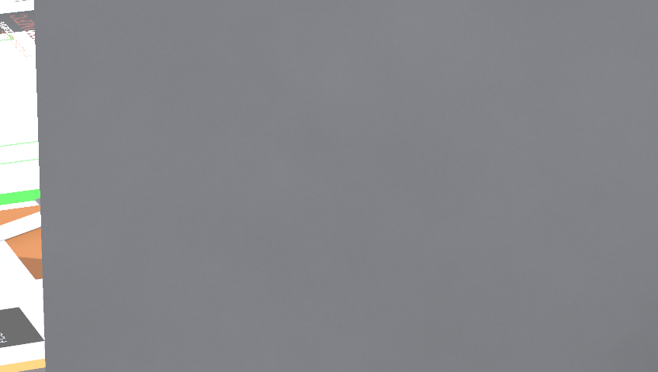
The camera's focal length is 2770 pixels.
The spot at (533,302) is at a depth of 0.627 m.
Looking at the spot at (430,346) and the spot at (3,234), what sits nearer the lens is the spot at (430,346).
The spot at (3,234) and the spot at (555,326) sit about 0.525 m from each other.
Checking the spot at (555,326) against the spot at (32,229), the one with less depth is the spot at (555,326).
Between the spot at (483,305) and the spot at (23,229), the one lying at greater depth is the spot at (23,229).
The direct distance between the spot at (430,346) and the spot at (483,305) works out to 0.016 m.
